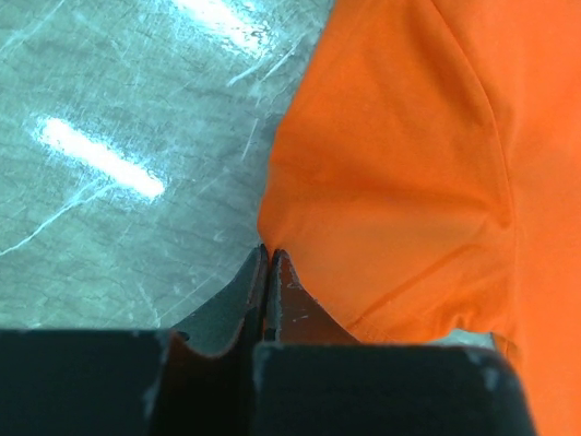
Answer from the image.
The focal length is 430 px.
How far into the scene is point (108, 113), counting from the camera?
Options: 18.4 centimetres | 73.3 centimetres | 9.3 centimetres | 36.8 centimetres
18.4 centimetres
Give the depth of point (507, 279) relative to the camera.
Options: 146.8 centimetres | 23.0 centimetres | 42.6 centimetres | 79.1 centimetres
23.0 centimetres
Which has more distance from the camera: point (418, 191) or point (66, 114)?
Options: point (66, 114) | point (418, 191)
point (418, 191)
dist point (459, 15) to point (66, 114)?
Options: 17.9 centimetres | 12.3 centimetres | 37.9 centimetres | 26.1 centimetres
17.9 centimetres
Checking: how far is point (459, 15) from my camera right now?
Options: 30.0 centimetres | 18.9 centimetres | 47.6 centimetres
18.9 centimetres
